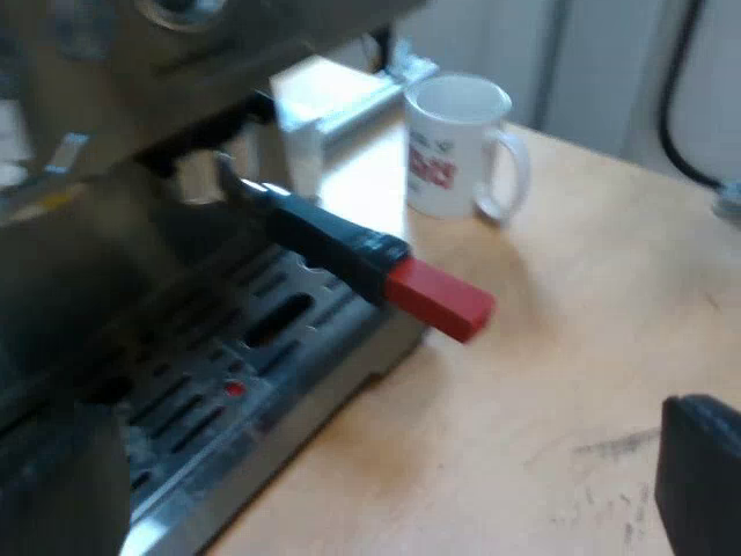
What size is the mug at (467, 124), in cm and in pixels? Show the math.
Physical size ~ 11.7 cm
Edges: (467, 75), (467, 214)
Size in the image = 214 - 75 = 139 px
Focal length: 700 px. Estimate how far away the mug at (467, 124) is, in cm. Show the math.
Depth = focal length * physical size / size in the image = 700 * 11.7 / 139 = 58.9 cm
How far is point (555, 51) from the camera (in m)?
1.600
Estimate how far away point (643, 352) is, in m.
0.488
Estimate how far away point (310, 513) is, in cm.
39.2
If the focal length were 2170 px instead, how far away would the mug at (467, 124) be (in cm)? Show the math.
Depth = focal length * physical size / size in the image = 2170 * 11.7 / 139 = 182.7 cm
